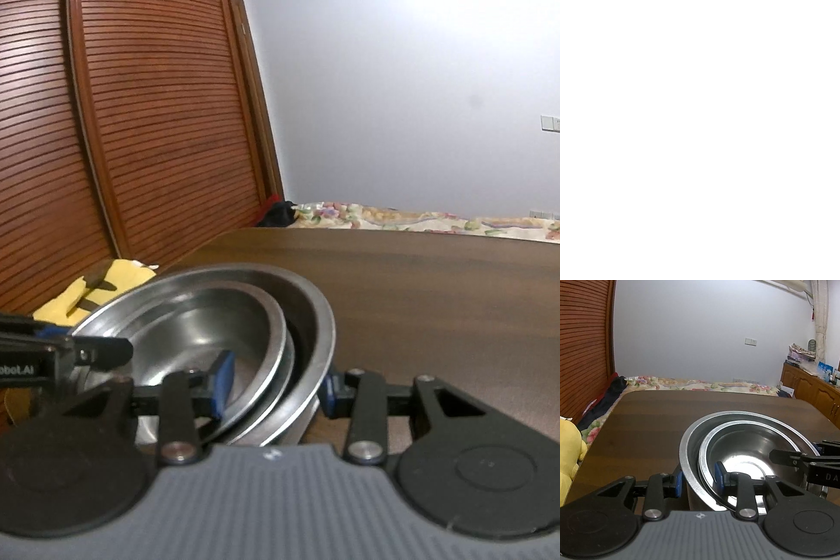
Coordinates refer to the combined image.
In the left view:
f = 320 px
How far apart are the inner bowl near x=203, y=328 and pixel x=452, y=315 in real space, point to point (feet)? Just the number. 0.7
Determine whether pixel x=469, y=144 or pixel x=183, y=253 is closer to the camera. pixel x=183, y=253
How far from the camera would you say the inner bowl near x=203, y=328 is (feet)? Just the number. 0.7
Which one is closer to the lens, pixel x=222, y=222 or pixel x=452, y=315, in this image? pixel x=452, y=315
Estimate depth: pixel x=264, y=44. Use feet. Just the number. 6.3
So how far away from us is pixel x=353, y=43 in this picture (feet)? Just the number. 5.4
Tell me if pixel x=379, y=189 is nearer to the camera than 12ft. Yep
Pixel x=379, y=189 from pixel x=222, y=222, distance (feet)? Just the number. 4.3
